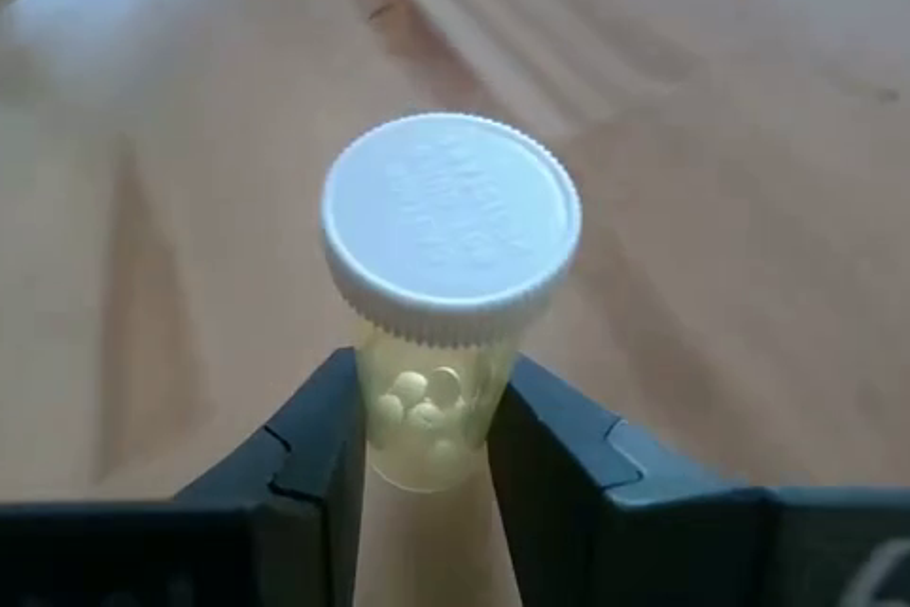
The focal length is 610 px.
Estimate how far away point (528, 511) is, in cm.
7.9
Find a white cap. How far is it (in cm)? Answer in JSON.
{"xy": [451, 197], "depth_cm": 6.1}
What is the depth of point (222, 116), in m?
0.193
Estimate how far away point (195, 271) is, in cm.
16.2
